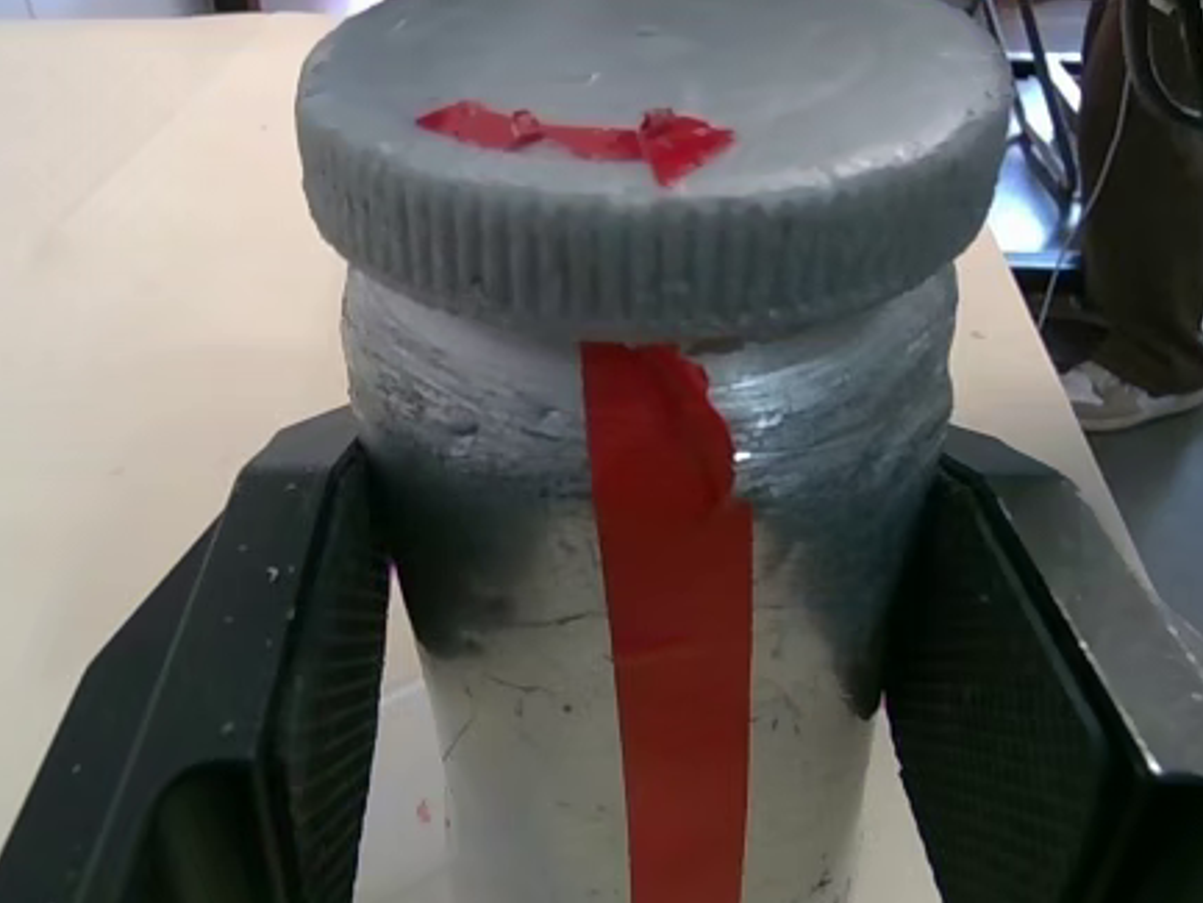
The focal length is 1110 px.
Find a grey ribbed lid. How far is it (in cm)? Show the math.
Position in the image: (865, 98)
Edges: (301, 145), (1004, 145)
Size in the image = 1004 - 301 = 703 px
Real size ≈ 4.2 cm
Depth = focal length × real size / size in the image = 1110 × 4.2 / 703 = 6.6 cm
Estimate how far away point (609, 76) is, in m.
0.071
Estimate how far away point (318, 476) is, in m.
0.078
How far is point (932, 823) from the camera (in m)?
0.080
